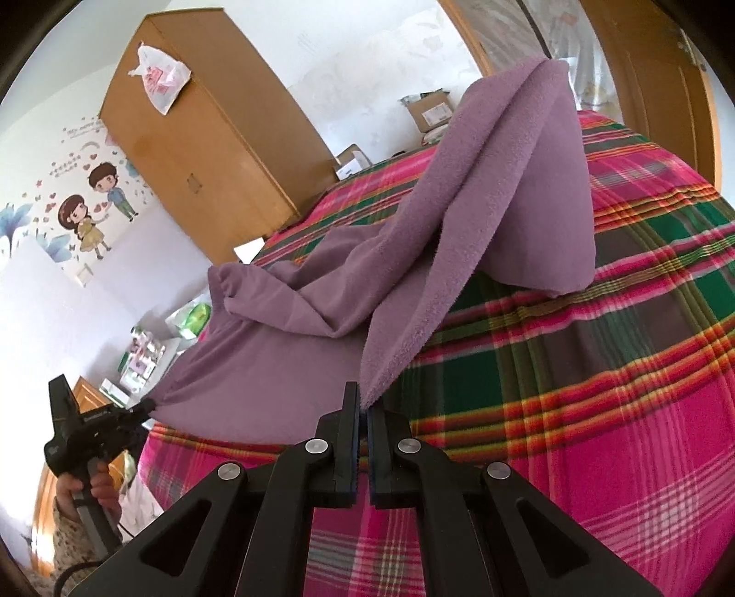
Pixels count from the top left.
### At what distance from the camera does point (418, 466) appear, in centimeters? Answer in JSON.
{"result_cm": 6.9}

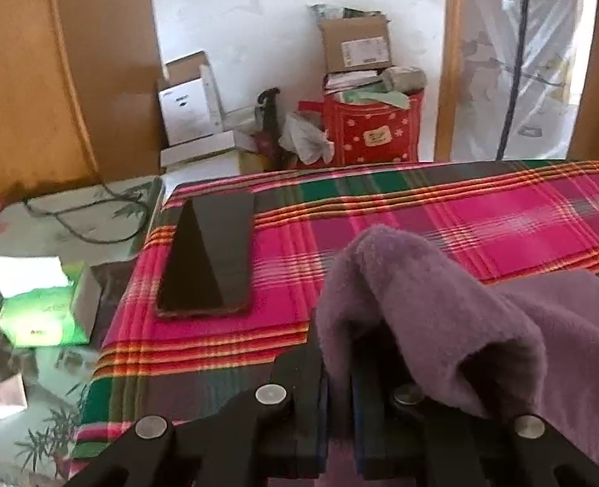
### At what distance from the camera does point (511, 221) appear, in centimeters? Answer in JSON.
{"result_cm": 34.1}

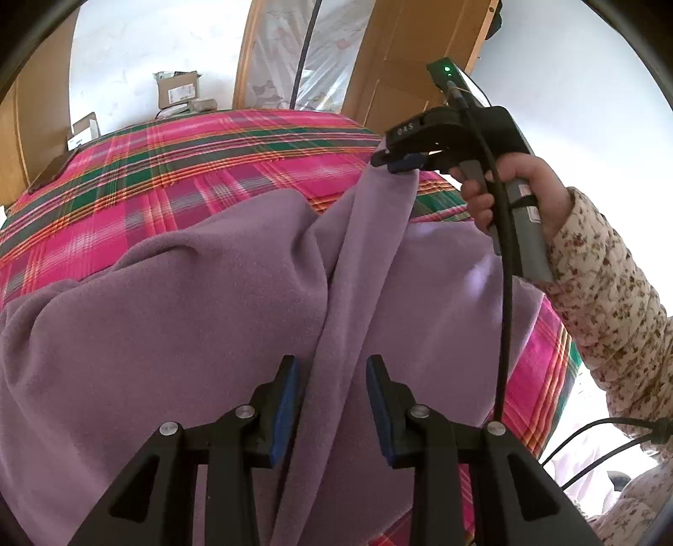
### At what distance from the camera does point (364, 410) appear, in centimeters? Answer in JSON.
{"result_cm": 12.2}

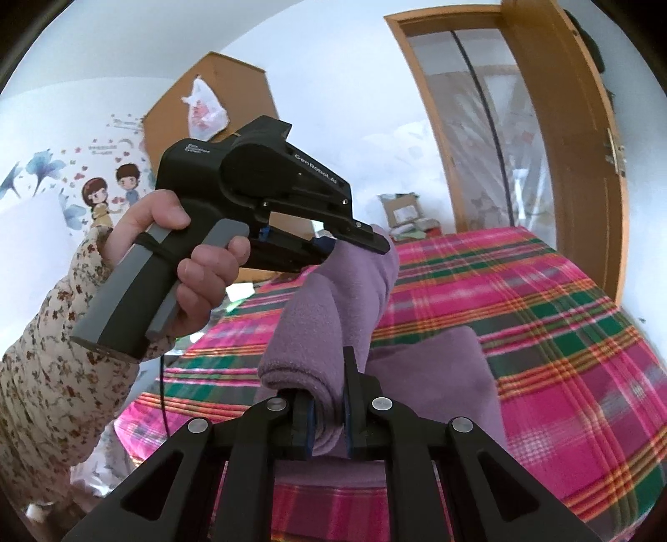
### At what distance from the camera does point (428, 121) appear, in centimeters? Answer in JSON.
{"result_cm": 120.5}

